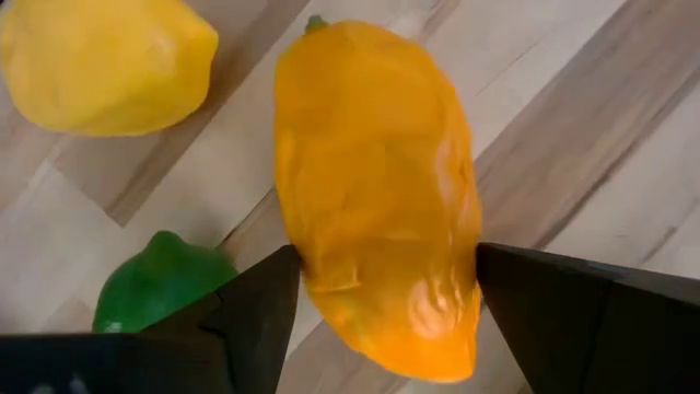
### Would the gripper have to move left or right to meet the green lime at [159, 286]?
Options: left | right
left

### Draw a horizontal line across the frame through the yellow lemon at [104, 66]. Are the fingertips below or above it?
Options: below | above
below

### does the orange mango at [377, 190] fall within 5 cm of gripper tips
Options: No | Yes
Yes

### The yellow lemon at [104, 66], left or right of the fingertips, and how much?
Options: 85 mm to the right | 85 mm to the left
85 mm to the left

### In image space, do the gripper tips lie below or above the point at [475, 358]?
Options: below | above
above

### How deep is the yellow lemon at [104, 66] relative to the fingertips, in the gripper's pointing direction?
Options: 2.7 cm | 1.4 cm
1.4 cm

